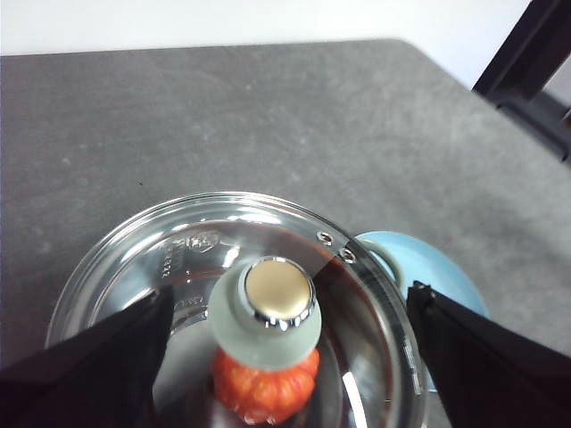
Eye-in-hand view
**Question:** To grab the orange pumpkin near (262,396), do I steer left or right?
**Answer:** Pretty sure it's left.

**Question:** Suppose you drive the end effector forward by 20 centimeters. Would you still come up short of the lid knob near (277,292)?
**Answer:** No.

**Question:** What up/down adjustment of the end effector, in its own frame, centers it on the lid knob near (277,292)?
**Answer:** The up/down move of the end effector in its own frame that lines it up with the lid knob near (277,292) is 5.0 centimeters down.

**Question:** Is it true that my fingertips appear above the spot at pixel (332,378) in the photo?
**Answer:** Yes.

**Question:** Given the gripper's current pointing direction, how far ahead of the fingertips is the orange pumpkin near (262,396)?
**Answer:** 10.4 centimeters ahead.

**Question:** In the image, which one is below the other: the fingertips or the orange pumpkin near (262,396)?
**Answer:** In the image, the orange pumpkin near (262,396) is below the fingertips.

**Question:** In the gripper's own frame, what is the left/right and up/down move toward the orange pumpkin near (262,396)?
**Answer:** Move 2.0 centimeters to the left and 14.4 centimeters down.

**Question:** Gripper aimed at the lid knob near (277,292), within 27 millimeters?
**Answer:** No.

